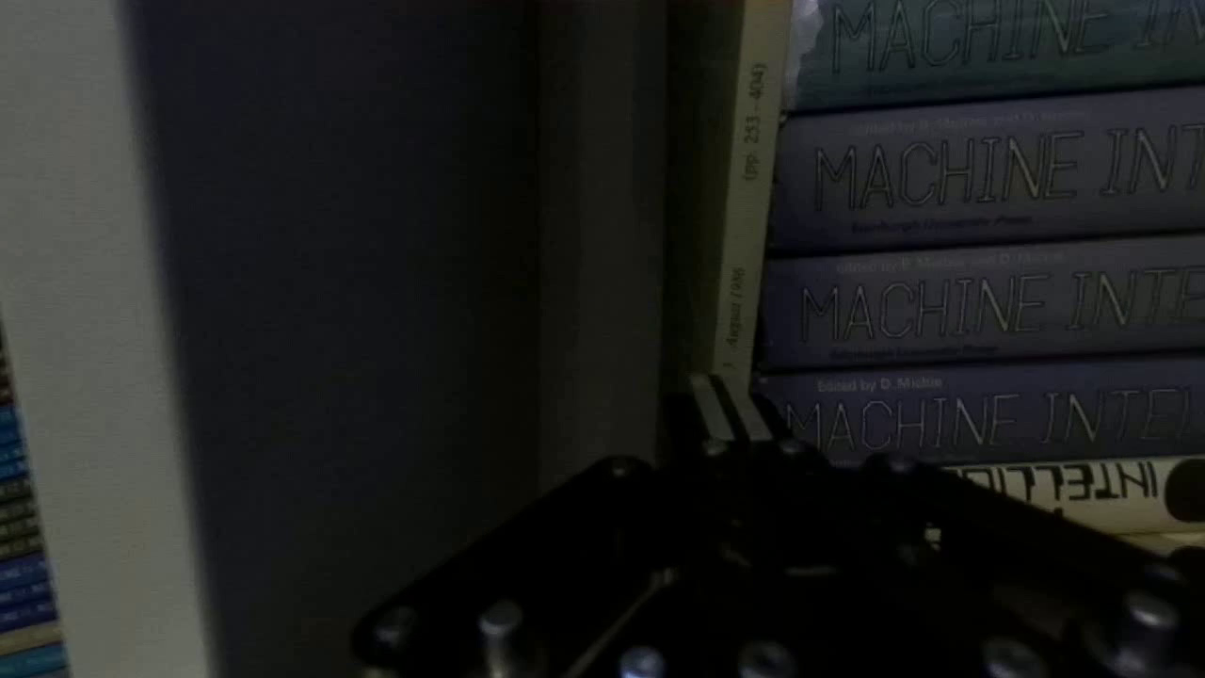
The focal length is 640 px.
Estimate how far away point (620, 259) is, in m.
0.375
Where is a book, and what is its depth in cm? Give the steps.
Location: (1060, 168)
Edges: (982, 104), (992, 242)
Apparent size = √((992 - 982)² + (242 - 104)²) = 138 px
Actual size ≈ 4.2 cm
Distance from the camera = focal length × actual size / apparent size = 640 × 4.2 / 138 = 19.5 cm
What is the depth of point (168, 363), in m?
0.087
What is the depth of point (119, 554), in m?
0.094
